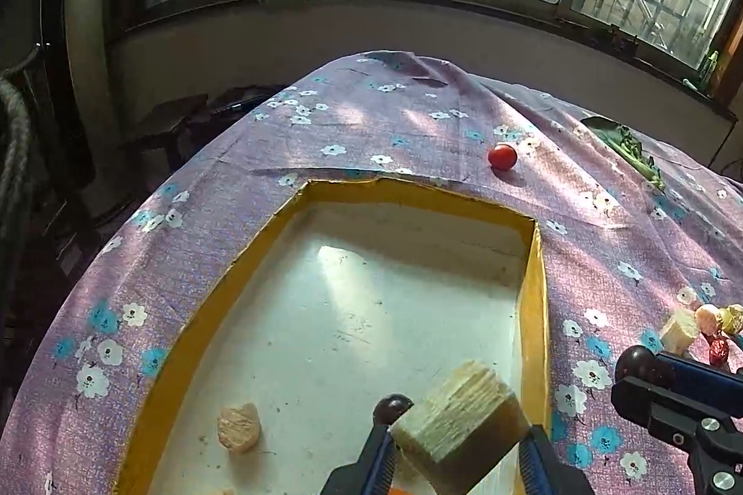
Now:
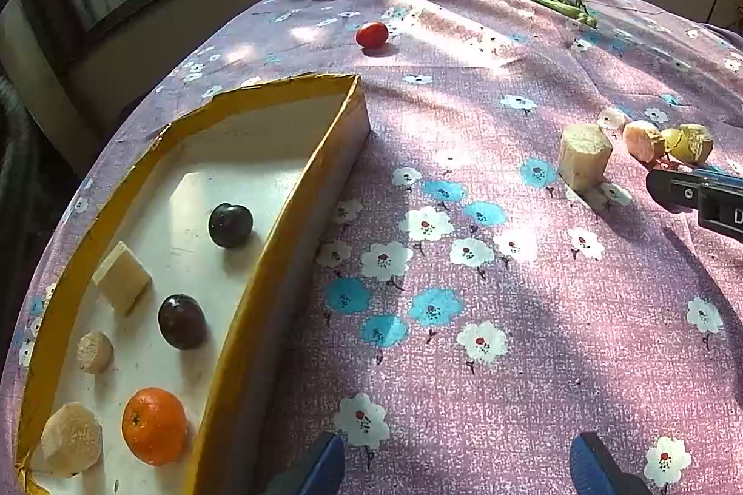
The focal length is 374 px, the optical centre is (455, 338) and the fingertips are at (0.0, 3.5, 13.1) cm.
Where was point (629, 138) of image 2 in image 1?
[700, 316]
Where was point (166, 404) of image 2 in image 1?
out of view
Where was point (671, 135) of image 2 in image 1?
[725, 315]
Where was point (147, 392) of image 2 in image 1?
out of view
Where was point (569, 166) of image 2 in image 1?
[674, 341]
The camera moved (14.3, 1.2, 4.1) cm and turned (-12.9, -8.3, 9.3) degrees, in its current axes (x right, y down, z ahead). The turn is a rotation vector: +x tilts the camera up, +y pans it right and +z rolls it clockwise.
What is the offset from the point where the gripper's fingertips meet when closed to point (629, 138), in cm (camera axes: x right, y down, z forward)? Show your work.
Same point in image 1: (700, 316)
Lens distortion: too large to triangulate
Depth by eye: about 20.6 cm
Right of the camera: about 11.8 cm
Down from the camera: about -13.5 cm
From the fingertips = (right, down, depth) - fingertips = (11.8, -13.5, 20.6) - (0.0, 3.5, 13.1) = (11.8, -17.0, 7.5) cm
Would closing now pinch that exact spot? no
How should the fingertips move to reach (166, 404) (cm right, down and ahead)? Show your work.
Same point in image 1: out of view, so can't triangulate
Depth by eye: about 12.7 cm
Right of the camera: about -12.8 cm
Down from the camera: about 2.9 cm
From the fingertips = (right, down, depth) - fingertips = (-12.8, 2.9, 12.7) - (0.0, 3.5, 13.1) = (-12.8, -0.6, -0.4) cm
Would closing now pinch that exact spot? no
